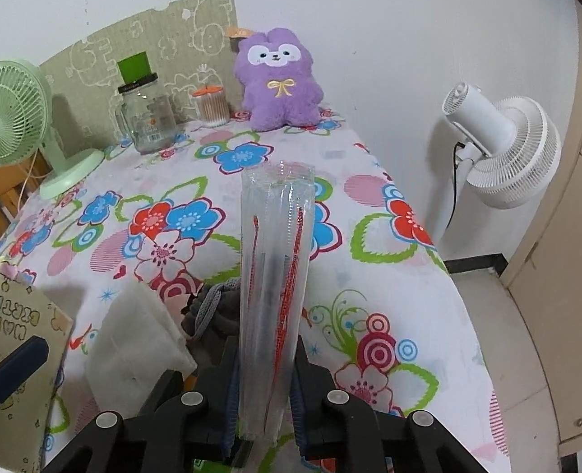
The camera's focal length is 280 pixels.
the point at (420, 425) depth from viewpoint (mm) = 59
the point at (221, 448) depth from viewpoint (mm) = 56
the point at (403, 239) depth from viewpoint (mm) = 240
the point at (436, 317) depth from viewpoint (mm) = 181
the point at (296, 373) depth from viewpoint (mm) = 87
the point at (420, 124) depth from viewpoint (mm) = 609
